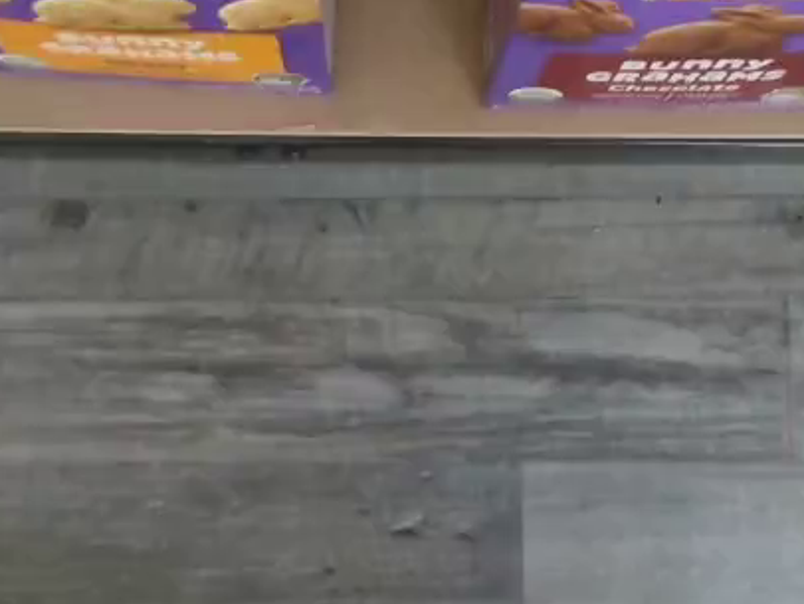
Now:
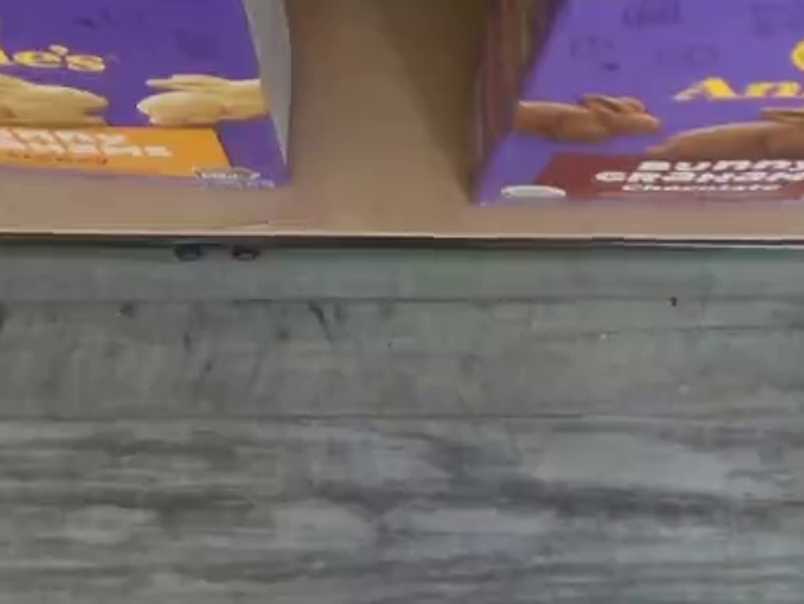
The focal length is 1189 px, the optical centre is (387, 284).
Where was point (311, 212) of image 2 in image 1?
[350, 116]
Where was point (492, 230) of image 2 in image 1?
[501, 131]
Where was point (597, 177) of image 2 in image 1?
[587, 77]
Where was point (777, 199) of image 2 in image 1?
[739, 100]
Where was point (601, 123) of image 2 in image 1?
[586, 23]
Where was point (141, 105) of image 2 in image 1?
[222, 12]
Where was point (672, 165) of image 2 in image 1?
[647, 64]
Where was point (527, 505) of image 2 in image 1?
[531, 372]
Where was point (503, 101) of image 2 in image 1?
[510, 10]
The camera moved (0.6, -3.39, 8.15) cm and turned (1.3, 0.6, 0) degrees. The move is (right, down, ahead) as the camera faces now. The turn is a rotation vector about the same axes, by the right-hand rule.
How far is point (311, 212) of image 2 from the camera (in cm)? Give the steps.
Match in image 1: (350, 116)
Lens distortion: small
With the camera's turn undone = (350, 116) rotated by (-1.3, -0.6, 0) degrees = (338, 143)
Disparity in y = 143 - 212 = -69 px
Pixels from centre = 143 - 284 = -141 px
Depth = (focal length * move down - pixels from centre * move ahead) / disparity = (1189 * (-3.39) - (-141) * 8.15) / (-69) = (-4030.71 - (-1149.15)) / (-69) = -2881.56 / (-69) = 41.8 cm
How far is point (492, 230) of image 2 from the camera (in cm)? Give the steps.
Match in image 1: (501, 131)
Lens distortion: small
With the camera's turn undone = (501, 131) rotated by (-1.3, -0.6, 0) degrees = (488, 158)
Disparity in y = 158 - 230 = -72 px
Pixels from centre = 158 - 284 = -126 px
Depth = (focal length * move down - pixels from centre * move ahead) / disparity = (1189 * (-3.39) - (-126) * 8.15) / (-72) = (-4030.71 - (-1026.9)) / (-72) = -3003.81 / (-72) = 41.7 cm
